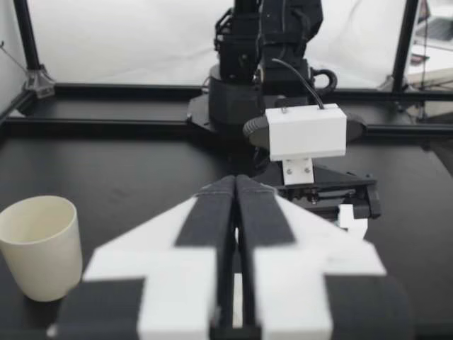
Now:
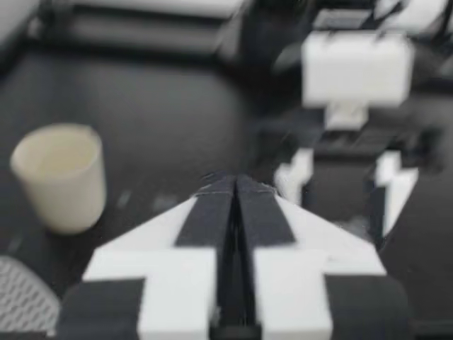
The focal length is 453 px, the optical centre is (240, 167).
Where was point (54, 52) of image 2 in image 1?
[34, 135]
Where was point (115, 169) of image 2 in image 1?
[95, 235]
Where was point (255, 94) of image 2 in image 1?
[227, 157]
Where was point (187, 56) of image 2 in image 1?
[160, 129]
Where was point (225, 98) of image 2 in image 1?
[199, 163]
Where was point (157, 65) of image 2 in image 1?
[133, 139]
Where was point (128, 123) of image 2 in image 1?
[106, 192]
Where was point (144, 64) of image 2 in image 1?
[121, 139]
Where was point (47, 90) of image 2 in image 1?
[28, 169]
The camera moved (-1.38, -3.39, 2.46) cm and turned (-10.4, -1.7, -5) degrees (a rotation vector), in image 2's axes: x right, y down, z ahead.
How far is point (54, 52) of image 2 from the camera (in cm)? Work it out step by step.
Same point in image 1: (34, 135)
Lens distortion: small
Without the rotation = (34, 135) rotated by (10.4, 1.7, 5) degrees = (51, 34)
Parallax in y = 34 - 52 = -18 px
Pixels from centre = 34 - 167 = -133 px
Depth = (focal length * move down - pixels from centre * move ahead) / parallax = (453 * (-3.39) - (-133) * 2.46) / (-18) = (-1535.67 - (-327.18)) / (-18) = -1208.49 / (-18) = 67.1 cm
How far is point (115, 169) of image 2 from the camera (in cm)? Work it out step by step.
Same point in image 1: (95, 235)
Lens distortion: small
Without the rotation = (95, 235) rotated by (10.4, 1.7, 5) degrees = (109, 140)
Parallax in y = 140 - 169 = -29 px
Pixels from centre = 140 - 167 = -27 px
Depth = (focal length * move down - pixels from centre * move ahead) / parallax = (453 * (-3.39) - (-27) * 2.46) / (-29) = (-1535.67 - (-66.42)) / (-29) = -1469.25 / (-29) = 50.7 cm
